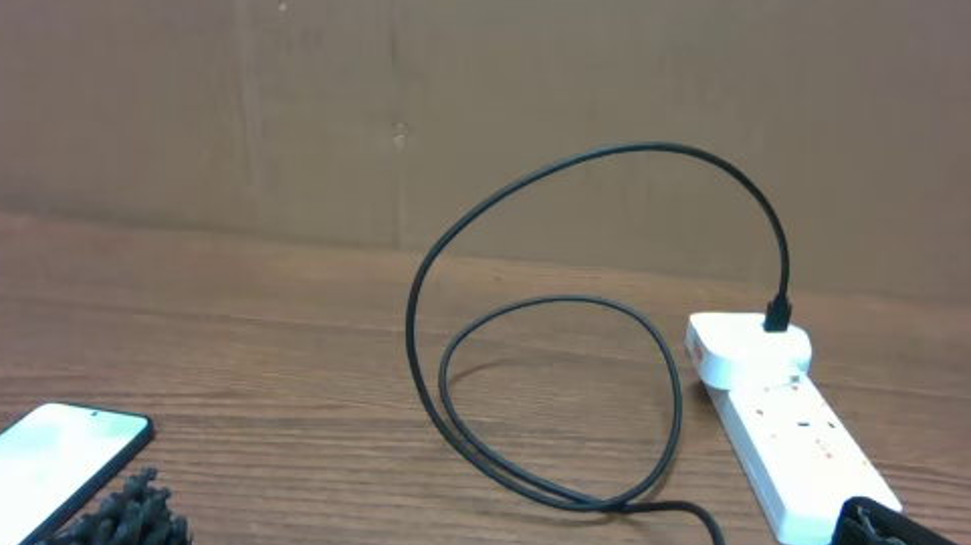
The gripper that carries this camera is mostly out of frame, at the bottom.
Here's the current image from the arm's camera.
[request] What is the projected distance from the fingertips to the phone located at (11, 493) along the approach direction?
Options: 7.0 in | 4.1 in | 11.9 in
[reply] 7.0 in
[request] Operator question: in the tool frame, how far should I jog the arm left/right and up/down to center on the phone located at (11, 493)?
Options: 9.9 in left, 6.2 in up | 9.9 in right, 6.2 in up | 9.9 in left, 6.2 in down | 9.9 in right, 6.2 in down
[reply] 9.9 in left, 6.2 in down
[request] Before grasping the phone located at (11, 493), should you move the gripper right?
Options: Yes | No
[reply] No
